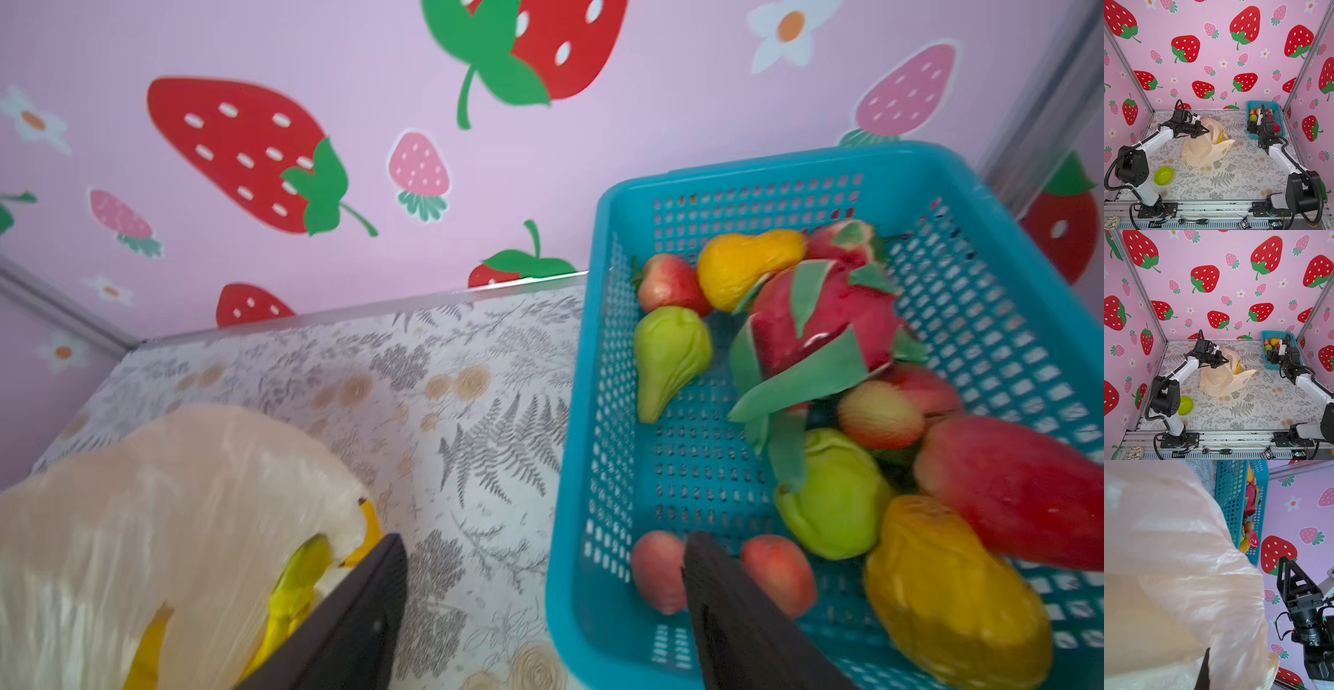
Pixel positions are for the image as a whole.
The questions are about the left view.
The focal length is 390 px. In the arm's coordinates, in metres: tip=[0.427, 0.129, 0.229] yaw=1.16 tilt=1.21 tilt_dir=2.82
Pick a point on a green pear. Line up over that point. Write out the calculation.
Green pear: at (669, 352)
Where the gripper would land: (609, 631)
Offset right in the picture ≈ 0.065 m
Offset up in the picture ≈ 0.165 m
Picture right, in the arm's axes = (cos(yaw), sin(yaw)) = (cos(1.16), sin(1.16)) = (0.399, 0.917)
Picture up, in the arm's axes = (-sin(yaw), cos(yaw)) = (-0.917, 0.399)
Move = offset right × picture right + offset up × picture up = 0.065 × (0.399, 0.917) + 0.165 × (-0.917, 0.399) = (-0.125, 0.125) m
Goal = tip + move = (0.427, 0.129) + (-0.125, 0.125) = (0.302, 0.254) m
Length of the move = √((-0.125)² + 0.125²) = 0.177 m
Lined up already (within 0.02 m)? 0.177 ≥ 0.02, so no
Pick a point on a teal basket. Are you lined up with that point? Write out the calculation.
Teal basket: at (574, 478)
Where the gripper would land: (609, 631)
Offset right in the picture ≈ -0.009 m
Offset up in the picture ≈ 0.063 m
Picture right, in the arm's axes = (cos(yaw), sin(yaw)) = (cos(1.16), sin(1.16)) = (0.399, 0.917)
Picture up, in the arm's axes = (-sin(yaw), cos(yaw)) = (-0.917, 0.399)
Move = offset right × picture right + offset up × picture up = -0.009 × (0.399, 0.917) + 0.063 × (-0.917, 0.399) = (-0.061, 0.017) m
Goal = tip + move = (0.427, 0.129) + (-0.061, 0.017) = (0.366, 0.146) m
Length of the move = √((-0.061)² + 0.017²) = 0.063 m
Lined up (within 0.02 m)? 0.063 ≥ 0.02, so no
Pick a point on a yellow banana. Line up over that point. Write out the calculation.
Yellow banana: at (300, 574)
Where the gripper would land: (609, 631)
Offset right in the picture ≈ -0.189 m
Offset up in the picture ≈ 0.033 m
Picture right, in the arm's axes = (cos(yaw), sin(yaw)) = (cos(1.16), sin(1.16)) = (0.399, 0.917)
Picture up, in the arm's axes = (-sin(yaw), cos(yaw)) = (-0.917, 0.399)
Move = offset right × picture right + offset up × picture up = -0.189 × (0.399, 0.917) + 0.033 × (-0.917, 0.399) = (-0.106, -0.160) m
Goal = tip + move = (0.427, 0.129) + (-0.106, -0.160) = (0.321, -0.031) m
Length of the move = √((-0.106)² + (-0.160)²) = 0.192 m
Lined up already (within 0.02 m)? 0.192 ≥ 0.02, so no
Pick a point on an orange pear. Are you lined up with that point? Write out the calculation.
Orange pear: at (740, 263)
Where the gripper would land: (609, 631)
Offset right in the picture ≈ 0.137 m
Offset up in the picture ≈ 0.229 m
Picture right, in the arm's axes = (cos(yaw), sin(yaw)) = (cos(1.16), sin(1.16)) = (0.399, 0.917)
Picture up, in the arm's axes = (-sin(yaw), cos(yaw)) = (-0.917, 0.399)
Move = offset right × picture right + offset up × picture up = 0.137 × (0.399, 0.917) + 0.229 × (-0.917, 0.399) = (-0.155, 0.217) m
Goal = tip + move = (0.427, 0.129) + (-0.155, 0.217) = (0.272, 0.346) m
Length of the move = √((-0.155)² + 0.217²) = 0.267 m
Lined up (within 0.02 m)? 0.267 ≥ 0.02, so no
